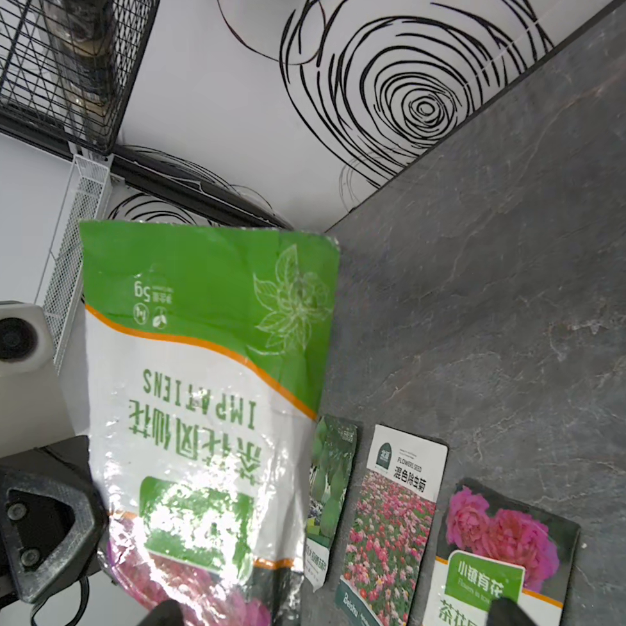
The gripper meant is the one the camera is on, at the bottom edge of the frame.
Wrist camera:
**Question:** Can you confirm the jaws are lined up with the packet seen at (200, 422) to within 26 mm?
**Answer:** no

